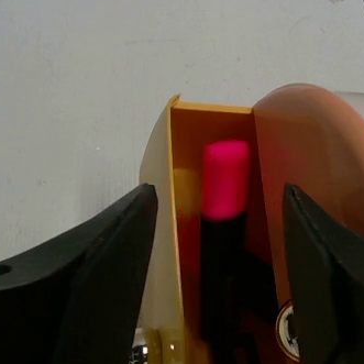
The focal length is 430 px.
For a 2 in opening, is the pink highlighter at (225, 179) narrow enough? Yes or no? yes
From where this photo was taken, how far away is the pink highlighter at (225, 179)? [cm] Estimated at 19.8 cm.
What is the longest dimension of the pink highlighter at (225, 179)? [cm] I make the pink highlighter at (225, 179) about 9.4 cm.
